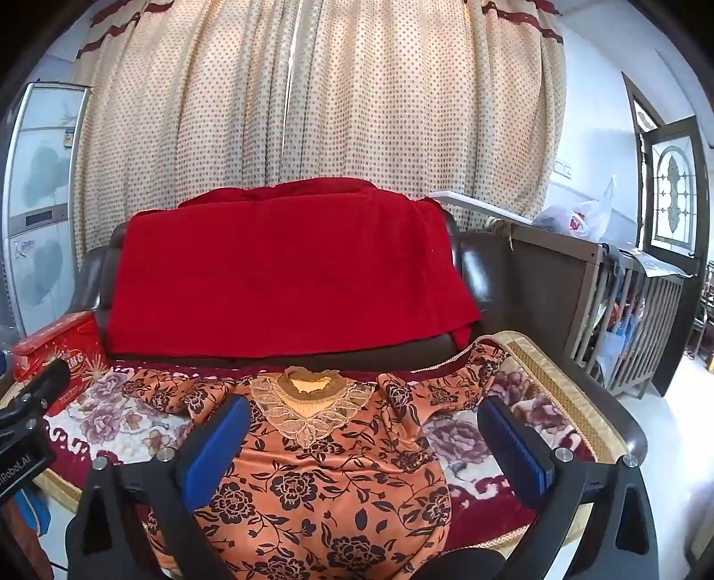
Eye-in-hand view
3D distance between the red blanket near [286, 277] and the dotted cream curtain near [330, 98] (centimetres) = 77
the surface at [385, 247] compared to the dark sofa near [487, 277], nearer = surface at [385, 247]
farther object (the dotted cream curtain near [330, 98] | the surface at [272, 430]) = dotted cream curtain near [330, 98]
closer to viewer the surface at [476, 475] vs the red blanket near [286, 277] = surface at [476, 475]
